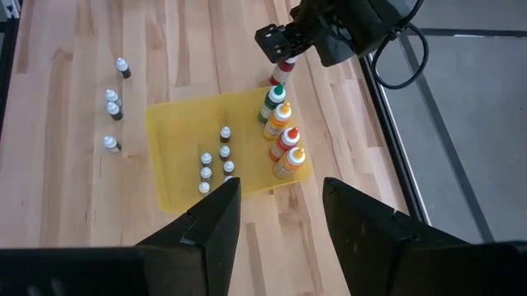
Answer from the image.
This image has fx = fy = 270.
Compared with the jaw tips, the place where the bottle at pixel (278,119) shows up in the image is higher.
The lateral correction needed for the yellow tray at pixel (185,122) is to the left.
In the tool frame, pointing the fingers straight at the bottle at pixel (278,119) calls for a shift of 1.8 centimeters right and 6.3 centimeters down.
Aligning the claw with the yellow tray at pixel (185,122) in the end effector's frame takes 15.8 centimeters left and 8.4 centimeters down.
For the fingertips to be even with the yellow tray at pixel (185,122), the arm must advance 40.6 centimeters.
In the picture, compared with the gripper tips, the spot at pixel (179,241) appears lower.
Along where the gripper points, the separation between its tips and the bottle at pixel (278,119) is 35.1 centimeters.
